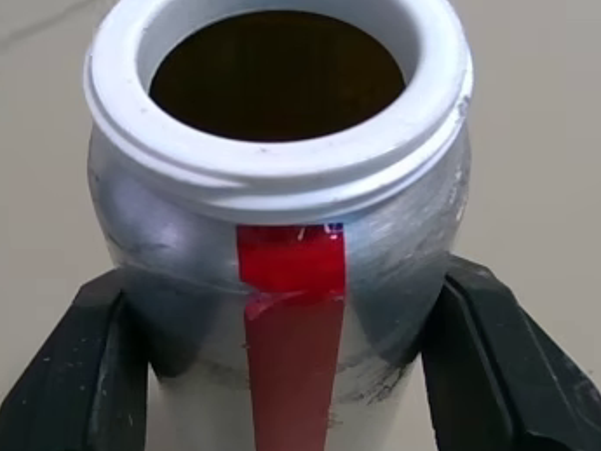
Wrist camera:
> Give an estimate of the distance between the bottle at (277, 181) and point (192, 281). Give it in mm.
18
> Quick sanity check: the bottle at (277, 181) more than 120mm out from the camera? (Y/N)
N
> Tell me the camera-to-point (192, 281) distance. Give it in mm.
81
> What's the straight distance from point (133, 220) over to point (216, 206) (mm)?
13
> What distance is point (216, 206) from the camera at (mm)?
75
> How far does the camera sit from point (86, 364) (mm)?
85
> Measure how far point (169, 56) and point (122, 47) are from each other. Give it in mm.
11
